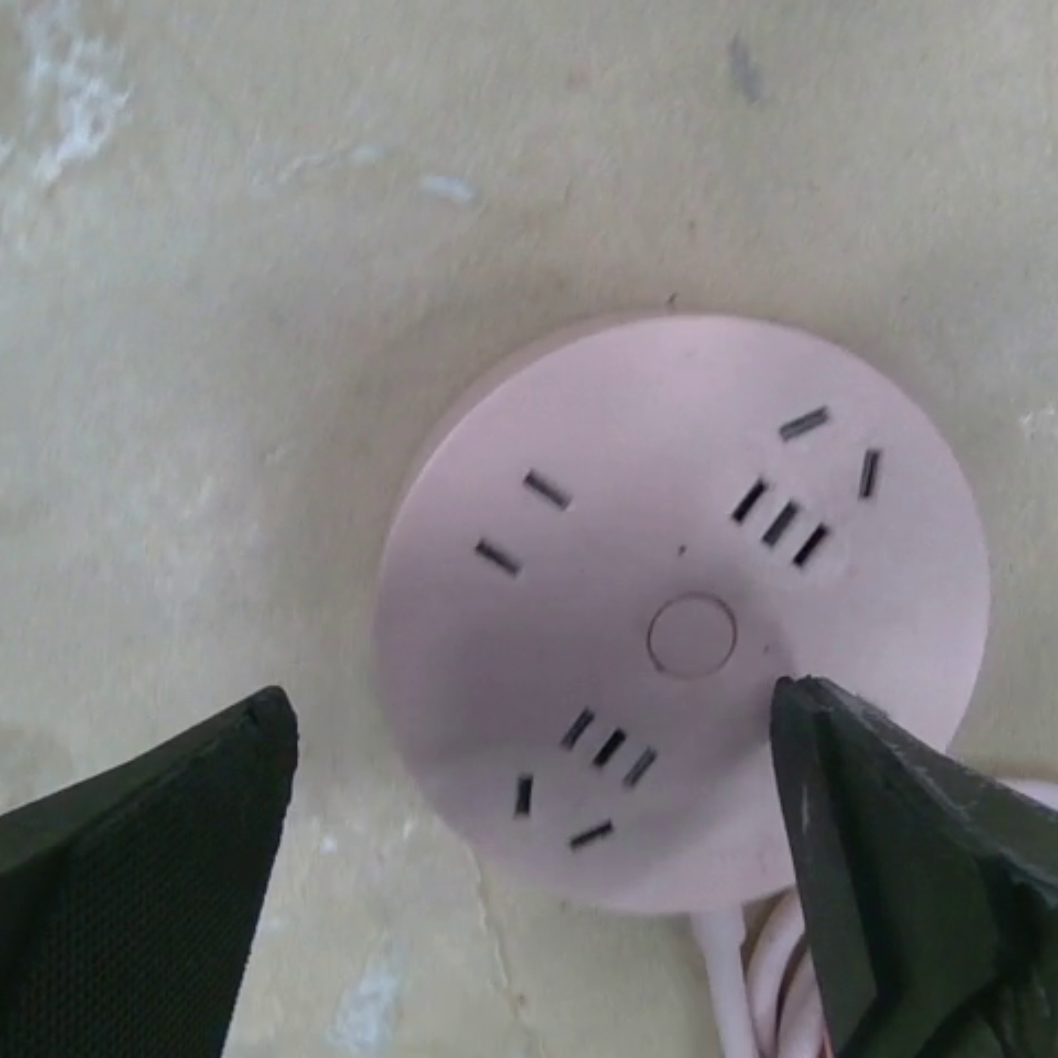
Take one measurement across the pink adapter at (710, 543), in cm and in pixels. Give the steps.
Actual size ≈ 9.7 cm
Endpoints: (559, 890), (802, 333)
Apparent size = √((802 - 559)² + (890 - 333)²) = 608 px
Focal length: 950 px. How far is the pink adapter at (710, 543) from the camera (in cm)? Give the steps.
Distance from the camera = focal length · actual size / apparent size = 950 · 9.7 / 608 = 15.2 cm
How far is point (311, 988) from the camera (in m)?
0.19
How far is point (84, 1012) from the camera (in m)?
0.08
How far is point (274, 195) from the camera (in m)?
0.15
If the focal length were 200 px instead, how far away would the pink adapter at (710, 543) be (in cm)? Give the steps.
Distance from the camera = focal length · actual size / apparent size = 200 · 9.7 / 608 = 3.2 cm
